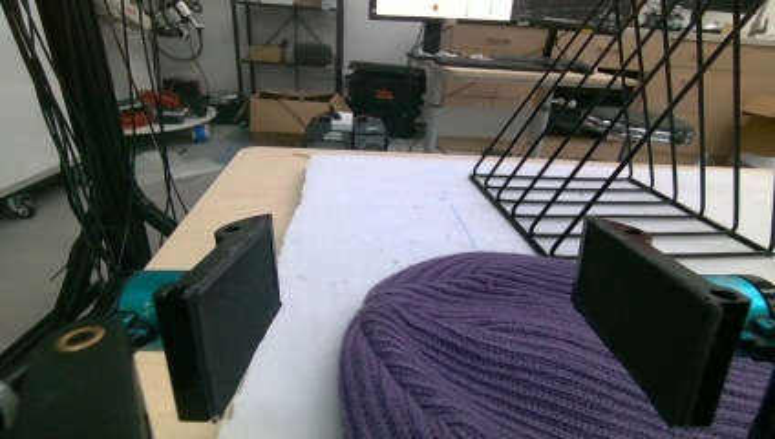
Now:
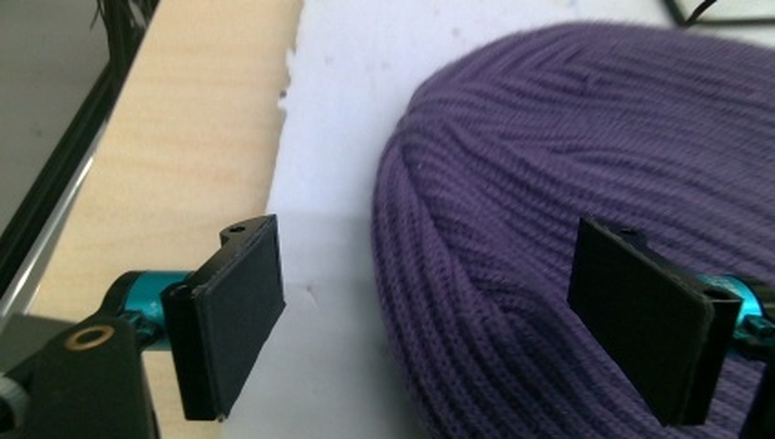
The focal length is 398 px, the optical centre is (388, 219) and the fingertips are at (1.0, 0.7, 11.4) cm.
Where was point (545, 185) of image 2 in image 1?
[468, 345]
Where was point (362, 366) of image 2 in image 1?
out of view
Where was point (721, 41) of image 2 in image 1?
[566, 263]
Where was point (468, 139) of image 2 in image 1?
[410, 317]
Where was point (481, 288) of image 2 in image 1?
[429, 411]
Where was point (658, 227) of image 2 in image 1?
[552, 369]
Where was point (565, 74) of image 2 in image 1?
[472, 279]
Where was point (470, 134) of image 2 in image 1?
[411, 314]
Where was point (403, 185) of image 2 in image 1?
[363, 346]
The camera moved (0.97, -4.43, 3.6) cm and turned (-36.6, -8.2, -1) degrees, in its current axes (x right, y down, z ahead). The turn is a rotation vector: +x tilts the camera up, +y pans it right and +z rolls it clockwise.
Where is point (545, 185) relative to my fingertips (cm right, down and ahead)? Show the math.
Same point in image 1: (468, 345)
Lens distortion: small
Without the rotation = (468, 345) rotated by (36.6, 8.2, 1) degrees = (532, 83)
Parallax in y = 83 - 185 = -102 px
Pixels from centre = 83 - 219 = -136 px
Depth = (focal length * move down - pixels from centre * move ahead) / parallax = (398 * (-4.43) - (-136) * 3.6) / (-102) = (-1763.14 - (-489.6)) / (-102) = -1273.54 / (-102) = 12.5 cm
Right of the camera = (x - centre x) * depth / focal length = (545 - 388) * 12.5 / 398 = 4.9 cm
Down from the camera = (y - centre y) * depth / focal length = (185 - 219) * 12.5 / 398 = -1.1 cm
From the fingertips = (right, down, depth) - fingertips = (4.9, -1.1, 12.5) - (1.0, 0.7, 11.4) = (3.9, -1.8, 1.1) cm
Between the fingers? no
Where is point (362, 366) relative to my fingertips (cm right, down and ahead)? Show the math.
Same point in image 1: out of view, so can't triangulate
Depth: about 12.4 cm
Right of the camera = (x - centre x) * depth / focal length = (362 - 388) * 12.4 / 398 = -0.8 cm
Down from the camera = (y - centre y) * depth / focal length = (366 - 219) * 12.4 / 398 = 4.6 cm
From the fingertips = (right, down, depth) - fingertips = (-0.8, 4.6, 12.4) - (1.0, 0.7, 11.4) = (-1.8, 3.9, 1.0) cm
Between the fingers? no
